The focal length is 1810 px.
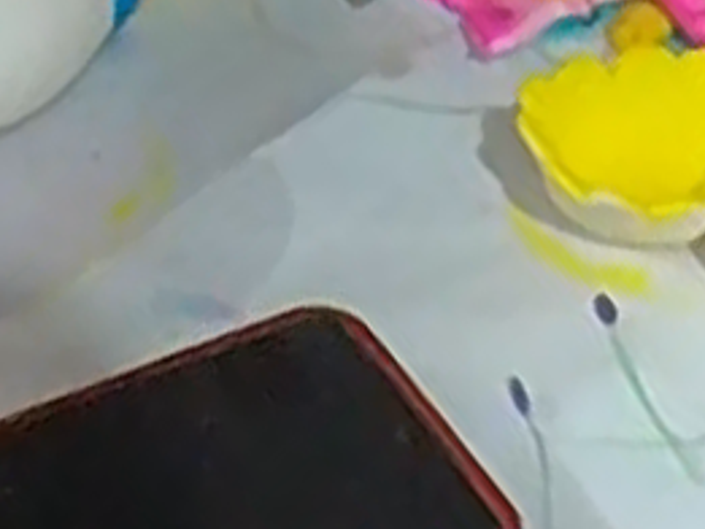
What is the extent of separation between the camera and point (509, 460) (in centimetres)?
35.3

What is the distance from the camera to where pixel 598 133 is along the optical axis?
40.3 centimetres

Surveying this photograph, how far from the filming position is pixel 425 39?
0.475 metres

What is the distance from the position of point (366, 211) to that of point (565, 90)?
0.053 meters

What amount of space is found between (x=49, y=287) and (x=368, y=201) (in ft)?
0.255

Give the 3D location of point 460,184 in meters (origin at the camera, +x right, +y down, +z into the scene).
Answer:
(0.025, -0.019, 0.430)

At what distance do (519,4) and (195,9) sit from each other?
0.293 feet

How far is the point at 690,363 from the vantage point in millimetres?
379

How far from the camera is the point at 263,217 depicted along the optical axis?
426mm

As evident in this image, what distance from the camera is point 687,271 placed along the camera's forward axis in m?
0.400

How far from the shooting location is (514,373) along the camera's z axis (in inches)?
14.79

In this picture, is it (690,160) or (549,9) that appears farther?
(549,9)

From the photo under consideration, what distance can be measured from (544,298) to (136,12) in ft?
0.515

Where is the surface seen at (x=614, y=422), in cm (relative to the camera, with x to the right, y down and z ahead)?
(5.2, 3.2, 36.7)

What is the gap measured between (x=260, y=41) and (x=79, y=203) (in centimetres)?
8.0

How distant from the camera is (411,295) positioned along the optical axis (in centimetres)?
39.9

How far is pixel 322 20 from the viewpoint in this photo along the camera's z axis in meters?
0.490

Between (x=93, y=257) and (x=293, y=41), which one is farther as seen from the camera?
(x=293, y=41)

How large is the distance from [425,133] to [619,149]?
59 mm

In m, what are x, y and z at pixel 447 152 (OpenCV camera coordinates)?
(0.022, -0.027, 0.439)
